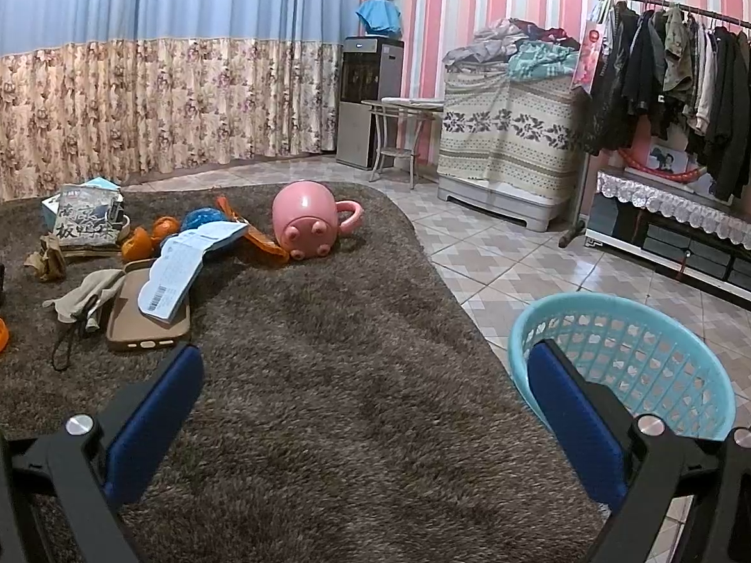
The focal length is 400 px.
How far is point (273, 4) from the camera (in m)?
2.514
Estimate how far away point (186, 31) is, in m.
2.187
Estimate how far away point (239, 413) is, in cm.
22.9
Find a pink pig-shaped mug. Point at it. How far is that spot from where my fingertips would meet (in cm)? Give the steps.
Where the fingertips would meet: at (367, 335), depth ≈ 12.9 cm
Pink pig-shaped mug: at (306, 223), depth ≈ 41.9 cm
Forward = object depth - fingertip depth = 41.9 - 12.9 = 29.0 cm
Right of the fingertips ≈ -6.3 cm
Down from the fingertips ≈ -3.9 cm
Total distance = √(forward² + right² + down²) = √(29.0² + (-6.3)² + (-3.9)²) = 29.9 cm
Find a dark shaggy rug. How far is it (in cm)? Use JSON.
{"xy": [360, 474], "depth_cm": 19.6}
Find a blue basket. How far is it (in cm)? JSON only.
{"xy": [623, 344], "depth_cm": 38.2}
